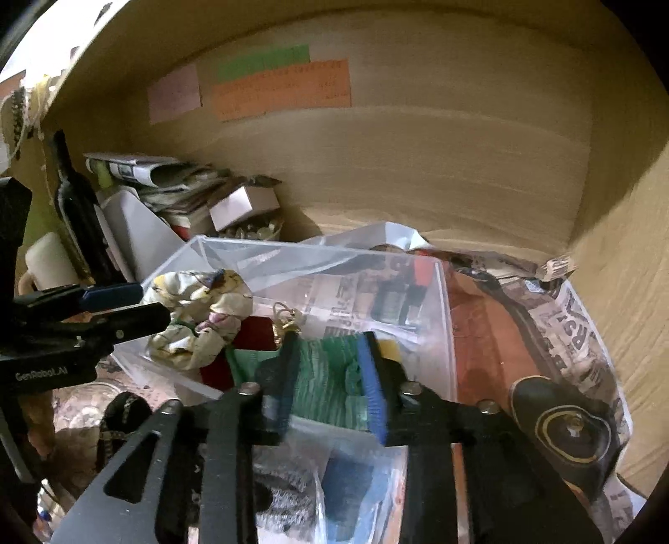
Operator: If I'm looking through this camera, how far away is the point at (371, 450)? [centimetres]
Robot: 11.4 centimetres
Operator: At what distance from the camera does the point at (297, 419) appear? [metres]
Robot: 0.106 metres
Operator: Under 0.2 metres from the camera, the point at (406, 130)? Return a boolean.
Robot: false
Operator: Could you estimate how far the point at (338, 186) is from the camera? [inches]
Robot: 12.9 inches
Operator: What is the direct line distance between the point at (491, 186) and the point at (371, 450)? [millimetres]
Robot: 301 millimetres
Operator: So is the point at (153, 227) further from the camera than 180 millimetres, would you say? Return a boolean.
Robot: true
